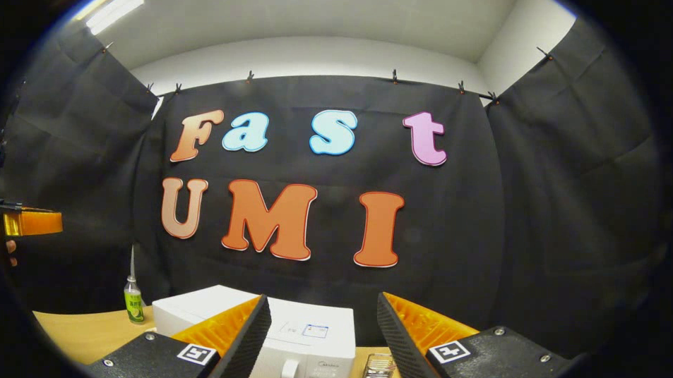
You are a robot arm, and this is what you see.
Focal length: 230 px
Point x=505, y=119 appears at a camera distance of 86.9 centimetres.
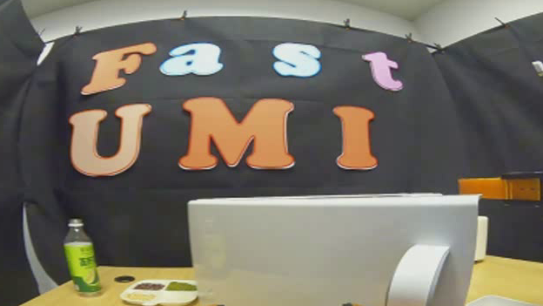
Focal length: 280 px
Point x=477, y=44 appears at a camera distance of 108.5 centimetres.
